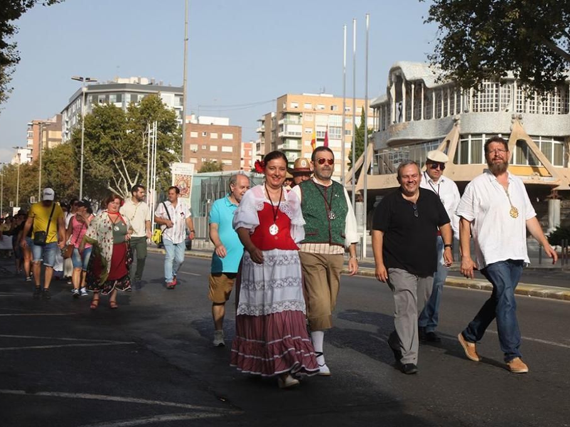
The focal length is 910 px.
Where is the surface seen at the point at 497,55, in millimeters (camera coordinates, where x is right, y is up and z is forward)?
(5667, 4219, 24379)

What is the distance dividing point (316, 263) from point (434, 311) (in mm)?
2252

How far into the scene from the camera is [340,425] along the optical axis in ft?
18.4

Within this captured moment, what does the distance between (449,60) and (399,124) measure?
39.2 m

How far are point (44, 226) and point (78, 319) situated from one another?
148 inches

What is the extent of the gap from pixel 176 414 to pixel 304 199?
100 inches

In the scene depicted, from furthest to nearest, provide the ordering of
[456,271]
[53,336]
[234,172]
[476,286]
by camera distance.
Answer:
[234,172]
[456,271]
[476,286]
[53,336]

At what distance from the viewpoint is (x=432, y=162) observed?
9915mm

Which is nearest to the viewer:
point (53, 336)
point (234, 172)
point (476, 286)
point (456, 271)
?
point (53, 336)

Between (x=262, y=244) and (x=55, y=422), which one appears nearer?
(x=55, y=422)

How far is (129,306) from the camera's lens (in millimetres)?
13819

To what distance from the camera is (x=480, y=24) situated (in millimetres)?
24129

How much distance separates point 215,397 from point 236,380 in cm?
73

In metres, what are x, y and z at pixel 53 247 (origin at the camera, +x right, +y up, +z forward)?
(-3.88, -0.58, 15.29)

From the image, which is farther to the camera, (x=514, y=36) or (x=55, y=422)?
(x=514, y=36)

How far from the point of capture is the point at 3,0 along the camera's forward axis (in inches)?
761

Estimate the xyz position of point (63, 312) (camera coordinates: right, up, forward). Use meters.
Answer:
(-3.10, -1.39, 12.80)

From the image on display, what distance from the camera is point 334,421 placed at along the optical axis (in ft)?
18.8

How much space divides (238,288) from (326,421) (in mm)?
1996

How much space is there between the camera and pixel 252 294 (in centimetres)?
723

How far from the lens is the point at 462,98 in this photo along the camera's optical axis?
58.3 metres

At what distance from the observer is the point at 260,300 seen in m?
7.16

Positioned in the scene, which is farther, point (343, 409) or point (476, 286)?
point (476, 286)
